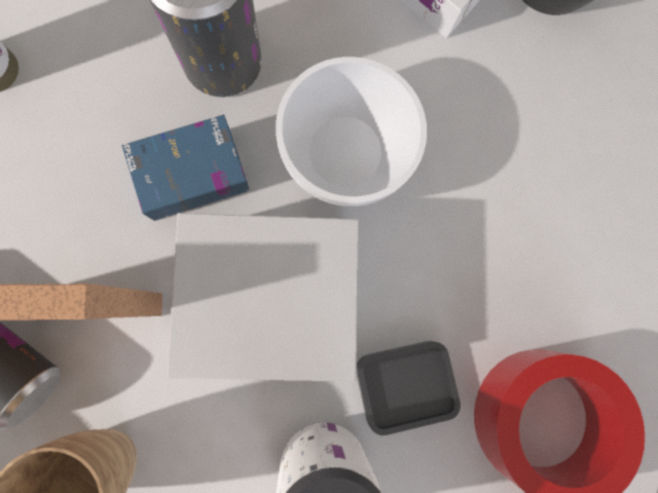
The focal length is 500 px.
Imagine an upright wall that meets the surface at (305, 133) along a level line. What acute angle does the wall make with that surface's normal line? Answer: 50°
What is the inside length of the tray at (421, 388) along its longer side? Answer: 0.06 metres
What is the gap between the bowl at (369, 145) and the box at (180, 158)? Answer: 0.03 metres
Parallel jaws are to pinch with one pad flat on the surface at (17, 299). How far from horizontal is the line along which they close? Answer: 90°
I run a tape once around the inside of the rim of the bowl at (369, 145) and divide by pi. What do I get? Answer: 0.10 metres
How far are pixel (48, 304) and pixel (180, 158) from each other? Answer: 0.16 metres
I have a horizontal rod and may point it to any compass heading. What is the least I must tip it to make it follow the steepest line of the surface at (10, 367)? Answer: 40°
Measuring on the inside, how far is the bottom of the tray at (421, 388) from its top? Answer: 0.01 metres
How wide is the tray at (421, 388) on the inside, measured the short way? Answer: 0.05 metres
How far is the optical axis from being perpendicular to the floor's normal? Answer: 82°
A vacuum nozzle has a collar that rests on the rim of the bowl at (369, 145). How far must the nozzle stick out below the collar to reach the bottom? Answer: 0.05 metres
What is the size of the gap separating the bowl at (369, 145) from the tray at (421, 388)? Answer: 0.12 metres
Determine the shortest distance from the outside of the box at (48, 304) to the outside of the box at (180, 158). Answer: 0.06 metres
